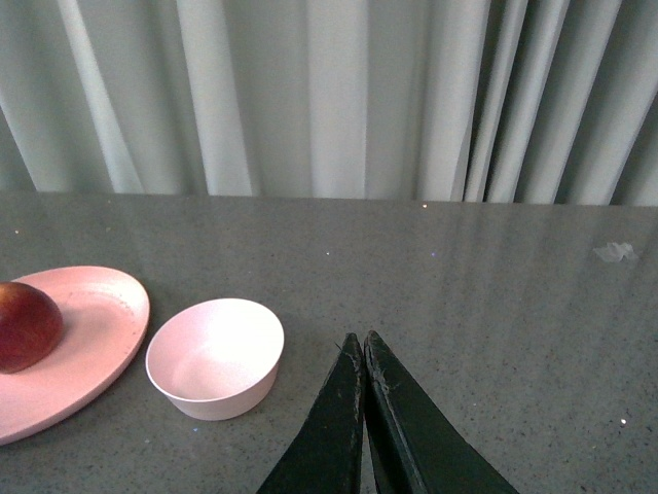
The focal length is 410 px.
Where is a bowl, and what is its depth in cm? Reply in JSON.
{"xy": [213, 355], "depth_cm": 40.7}
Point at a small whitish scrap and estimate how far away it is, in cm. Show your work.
Pixel: (613, 252)
Edge pixels: (595, 252), (633, 252)
Size in the image = 633 - 595 = 38 px
Actual size ≈ 5.4 cm
Distance = focal length · actual size / size in the image = 410 · 5.4 / 38 = 58.3 cm
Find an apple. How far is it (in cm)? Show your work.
Pixel: (31, 316)
Edge pixels: (31, 287), (31, 364)
Size in the image = 364 - 287 = 77 px
Actual size ≈ 7.4 cm
Distance = focal length · actual size / size in the image = 410 · 7.4 / 77 = 39.4 cm
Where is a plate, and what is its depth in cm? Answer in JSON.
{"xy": [101, 301], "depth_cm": 47.9}
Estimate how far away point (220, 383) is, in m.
0.379
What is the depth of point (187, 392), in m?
0.370
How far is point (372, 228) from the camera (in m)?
0.629
